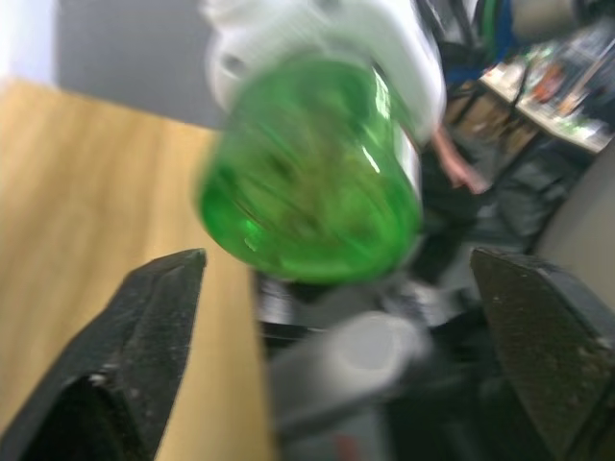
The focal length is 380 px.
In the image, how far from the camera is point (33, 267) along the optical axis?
322 millimetres

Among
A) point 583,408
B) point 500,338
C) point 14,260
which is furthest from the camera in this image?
point 14,260

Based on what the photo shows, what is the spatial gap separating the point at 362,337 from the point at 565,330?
1.284ft

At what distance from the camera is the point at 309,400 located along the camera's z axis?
466 mm

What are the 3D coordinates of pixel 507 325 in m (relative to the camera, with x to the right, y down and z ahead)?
(0.046, 0.022, 0.085)

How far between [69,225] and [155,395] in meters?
0.363

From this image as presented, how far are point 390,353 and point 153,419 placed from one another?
1.244 ft

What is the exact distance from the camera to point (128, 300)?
69 millimetres

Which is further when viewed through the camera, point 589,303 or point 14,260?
point 14,260

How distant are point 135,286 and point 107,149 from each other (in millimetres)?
482

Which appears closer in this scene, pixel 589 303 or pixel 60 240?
pixel 589 303

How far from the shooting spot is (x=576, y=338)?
64 mm

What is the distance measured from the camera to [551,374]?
70mm

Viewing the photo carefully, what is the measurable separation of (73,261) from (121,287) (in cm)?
31.4

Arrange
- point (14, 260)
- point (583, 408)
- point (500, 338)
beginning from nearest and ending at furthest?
point (583, 408), point (500, 338), point (14, 260)

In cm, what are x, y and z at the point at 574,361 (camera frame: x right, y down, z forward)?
(4.7, 2.3, 6.4)

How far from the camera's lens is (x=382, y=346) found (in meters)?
0.421

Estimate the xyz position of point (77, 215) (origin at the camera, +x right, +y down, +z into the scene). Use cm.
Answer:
(-22.9, -1.4, 38.0)

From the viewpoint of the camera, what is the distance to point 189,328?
88mm

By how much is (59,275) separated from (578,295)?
1.201 feet

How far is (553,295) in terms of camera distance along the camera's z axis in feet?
0.232

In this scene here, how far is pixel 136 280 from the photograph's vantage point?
0.247 ft

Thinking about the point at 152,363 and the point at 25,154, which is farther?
the point at 25,154
